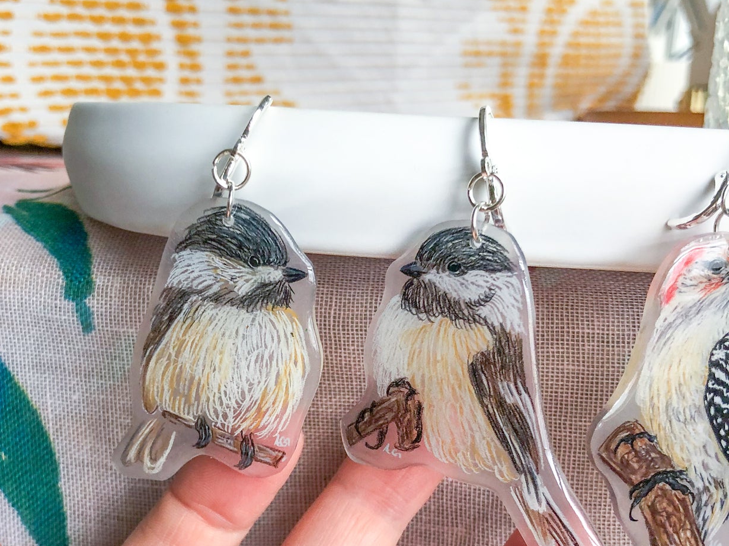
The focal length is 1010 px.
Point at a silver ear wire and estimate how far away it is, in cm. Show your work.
Location: (489, 184)
Edges: (478, 246), (486, 105)
Apparent size = sqrt((486 - 478)**2 + (246 - 105)**2) = 141 px
Real size ~ 2.0 cm
Distance = focal length * real size / apparent size = 1010 * 2.0 / 141 = 14.3 cm
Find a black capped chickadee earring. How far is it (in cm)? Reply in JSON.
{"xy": [469, 378], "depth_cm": 15.0}
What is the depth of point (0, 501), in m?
0.172
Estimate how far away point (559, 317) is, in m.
0.159
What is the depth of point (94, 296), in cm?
16.8
